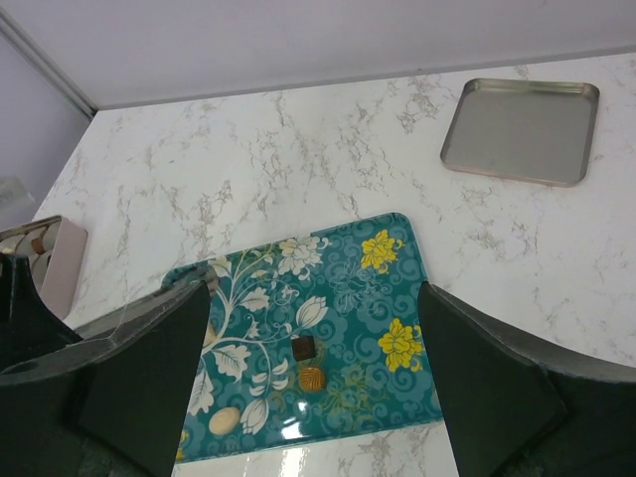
Operator: Fingertips to the dark square at 303,347, what's the distance in millimetres?
Robot: Approximately 341 mm
Operator: What lateral correction lines the TCP up with the teal tray at 341,285 in millimetres?
Robot: Right by 36 mm
Operator: If we only count the gripper's forward direction, how far is the teal tray at 341,285 from the fingertips in millimetres?
Robot: Approximately 205 mm
